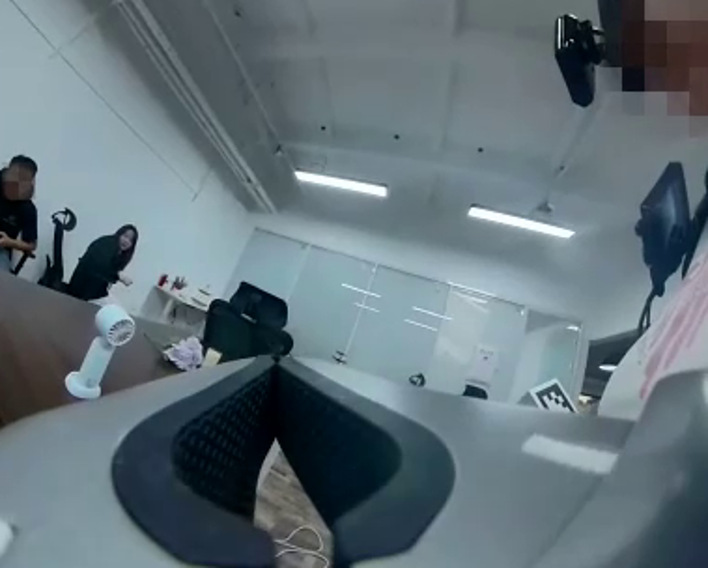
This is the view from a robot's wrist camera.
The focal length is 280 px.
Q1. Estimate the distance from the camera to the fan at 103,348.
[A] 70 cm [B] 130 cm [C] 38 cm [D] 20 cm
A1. [C] 38 cm

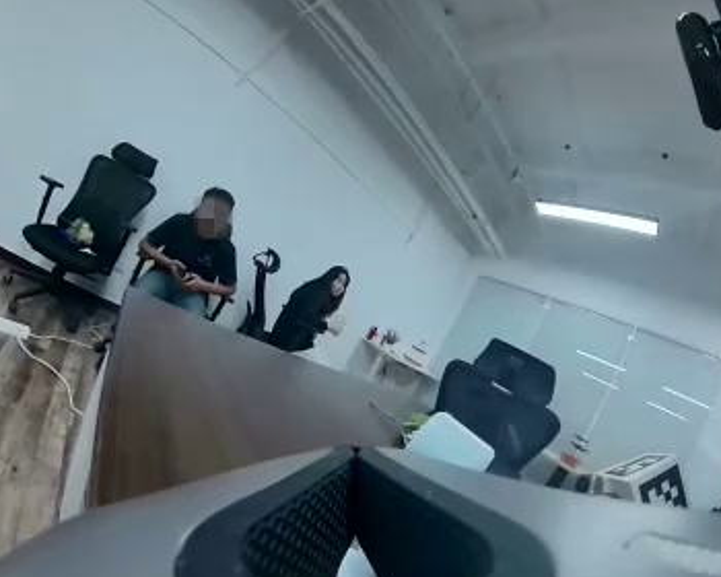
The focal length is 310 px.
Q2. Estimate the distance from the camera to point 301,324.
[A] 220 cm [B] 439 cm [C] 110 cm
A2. [A] 220 cm

